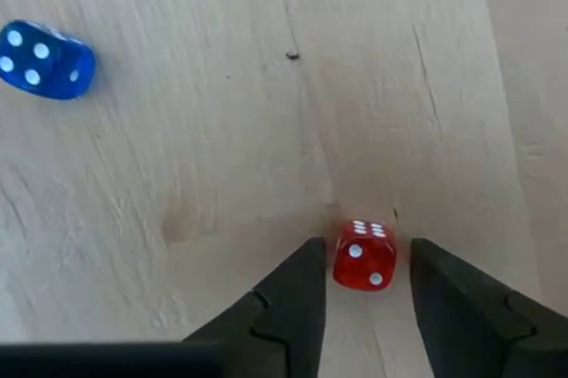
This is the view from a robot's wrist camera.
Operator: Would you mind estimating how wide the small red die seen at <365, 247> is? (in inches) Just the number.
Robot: 0.5
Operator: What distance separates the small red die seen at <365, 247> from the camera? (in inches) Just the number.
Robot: 3.6
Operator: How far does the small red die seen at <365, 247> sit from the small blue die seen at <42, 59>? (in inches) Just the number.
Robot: 3.2
